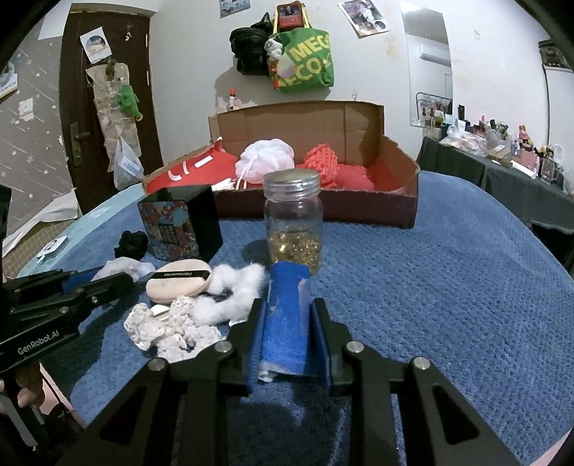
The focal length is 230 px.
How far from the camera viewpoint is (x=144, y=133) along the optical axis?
4.182ft

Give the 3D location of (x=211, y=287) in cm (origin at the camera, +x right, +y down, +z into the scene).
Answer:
(-5.6, 4.0, 15.5)

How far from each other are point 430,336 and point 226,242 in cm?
20.1

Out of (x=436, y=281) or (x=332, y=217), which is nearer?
(x=436, y=281)

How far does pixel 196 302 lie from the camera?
136 millimetres

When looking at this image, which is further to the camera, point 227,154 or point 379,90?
point 379,90

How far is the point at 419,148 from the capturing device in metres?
1.13

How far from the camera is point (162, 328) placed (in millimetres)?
105

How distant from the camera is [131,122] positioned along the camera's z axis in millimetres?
1096

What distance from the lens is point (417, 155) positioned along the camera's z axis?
1152 millimetres

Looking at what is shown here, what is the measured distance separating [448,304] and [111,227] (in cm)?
45.6

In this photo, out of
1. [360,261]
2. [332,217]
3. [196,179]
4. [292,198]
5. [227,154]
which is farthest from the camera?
[227,154]

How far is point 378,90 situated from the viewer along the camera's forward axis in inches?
40.06

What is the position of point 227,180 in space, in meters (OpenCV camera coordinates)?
(-0.091, -0.082, 0.329)

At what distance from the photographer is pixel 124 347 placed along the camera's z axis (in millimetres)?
113

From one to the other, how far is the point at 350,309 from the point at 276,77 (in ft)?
3.98

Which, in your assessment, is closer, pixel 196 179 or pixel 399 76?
pixel 196 179

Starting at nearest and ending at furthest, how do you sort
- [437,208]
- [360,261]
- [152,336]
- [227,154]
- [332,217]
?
[152,336]
[360,261]
[332,217]
[437,208]
[227,154]

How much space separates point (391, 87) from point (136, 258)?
1395 millimetres

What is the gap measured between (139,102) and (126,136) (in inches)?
12.41

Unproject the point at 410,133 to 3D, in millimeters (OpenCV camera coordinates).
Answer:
(732, -606, 1099)

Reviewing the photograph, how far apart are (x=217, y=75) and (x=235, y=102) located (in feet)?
0.87

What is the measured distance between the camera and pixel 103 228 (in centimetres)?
30.1
